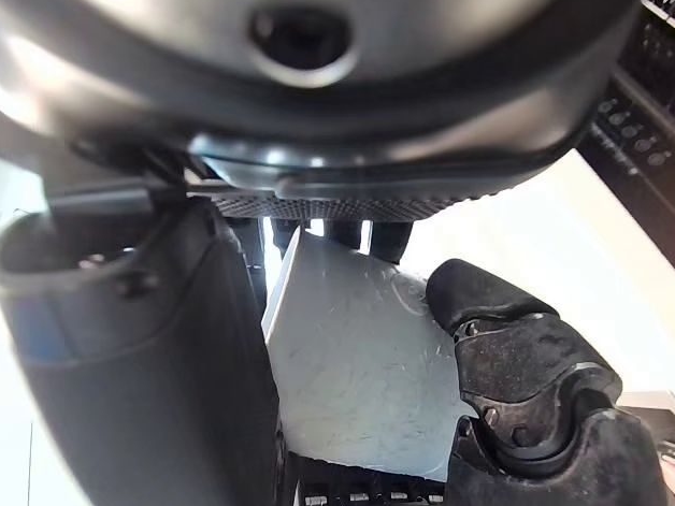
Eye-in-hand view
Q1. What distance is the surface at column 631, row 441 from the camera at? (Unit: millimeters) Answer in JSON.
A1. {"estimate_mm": 68}

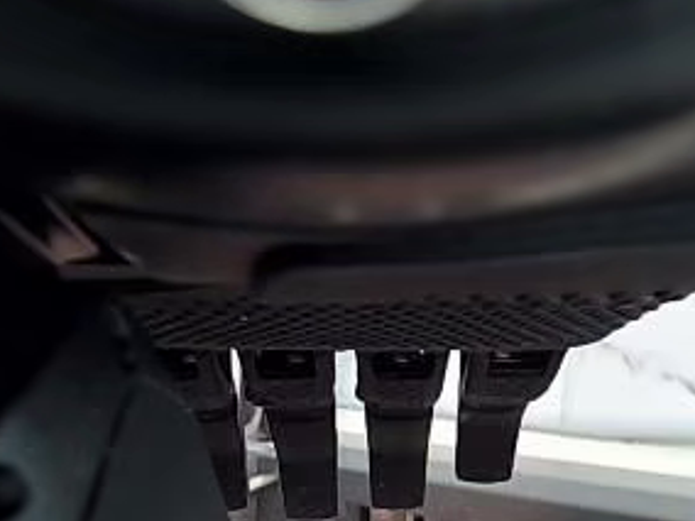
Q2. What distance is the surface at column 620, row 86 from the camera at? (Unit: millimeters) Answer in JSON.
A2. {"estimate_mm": 52}

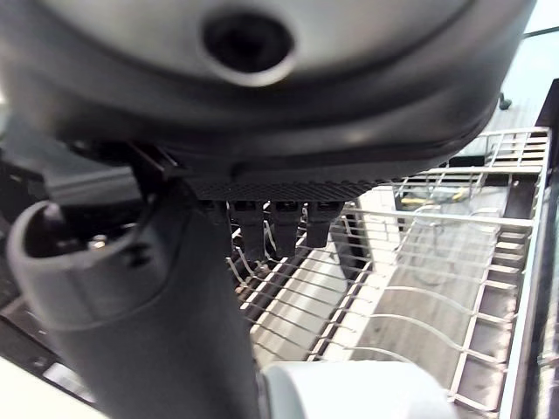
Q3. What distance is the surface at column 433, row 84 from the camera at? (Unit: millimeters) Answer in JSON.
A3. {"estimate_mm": 48}

